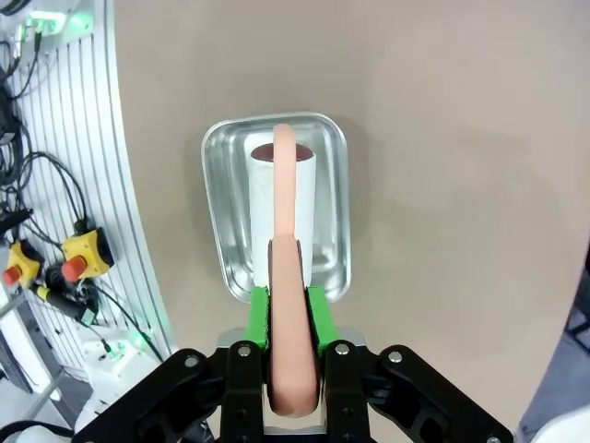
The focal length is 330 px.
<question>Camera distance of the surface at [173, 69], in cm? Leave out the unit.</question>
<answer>31.9</answer>
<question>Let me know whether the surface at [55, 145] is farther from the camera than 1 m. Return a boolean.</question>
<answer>false</answer>
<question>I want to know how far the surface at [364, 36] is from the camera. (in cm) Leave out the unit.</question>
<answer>29.3</answer>
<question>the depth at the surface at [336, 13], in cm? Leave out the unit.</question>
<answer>28.7</answer>
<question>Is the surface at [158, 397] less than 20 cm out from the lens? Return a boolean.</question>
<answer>true</answer>
